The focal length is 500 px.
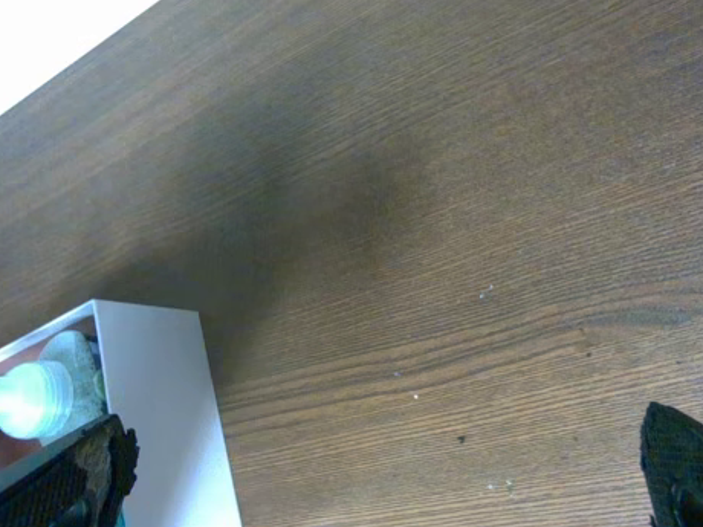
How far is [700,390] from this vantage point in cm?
23.9

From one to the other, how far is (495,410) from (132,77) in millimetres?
452

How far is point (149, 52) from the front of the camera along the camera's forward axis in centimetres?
48.5

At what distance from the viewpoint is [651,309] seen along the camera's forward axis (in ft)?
0.84

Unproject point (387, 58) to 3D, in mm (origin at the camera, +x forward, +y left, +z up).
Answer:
(357, -26, 149)

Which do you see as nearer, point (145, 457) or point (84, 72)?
point (145, 457)

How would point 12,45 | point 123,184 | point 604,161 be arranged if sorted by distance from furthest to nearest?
point 12,45
point 123,184
point 604,161

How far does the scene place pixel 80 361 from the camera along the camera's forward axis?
0.30m

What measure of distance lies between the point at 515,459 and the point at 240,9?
0.42 metres

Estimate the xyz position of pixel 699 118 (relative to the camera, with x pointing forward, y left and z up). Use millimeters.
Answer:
(259, -188, 78)

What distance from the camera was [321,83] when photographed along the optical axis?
38.1 cm

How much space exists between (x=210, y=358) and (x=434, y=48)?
28.0cm

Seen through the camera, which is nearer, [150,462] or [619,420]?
[619,420]

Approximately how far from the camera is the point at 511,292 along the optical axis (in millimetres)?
289

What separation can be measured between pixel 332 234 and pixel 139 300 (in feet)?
0.63

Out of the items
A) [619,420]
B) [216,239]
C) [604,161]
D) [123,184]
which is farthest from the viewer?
[123,184]

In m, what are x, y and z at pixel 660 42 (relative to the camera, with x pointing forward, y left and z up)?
(0.274, -0.176, 0.126)

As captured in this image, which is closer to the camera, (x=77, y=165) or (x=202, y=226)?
(x=202, y=226)

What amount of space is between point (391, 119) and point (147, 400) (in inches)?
9.75

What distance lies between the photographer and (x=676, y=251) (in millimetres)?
254

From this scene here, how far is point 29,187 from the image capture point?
0.54 metres

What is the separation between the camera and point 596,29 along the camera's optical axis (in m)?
0.29

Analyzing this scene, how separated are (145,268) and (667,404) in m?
0.39
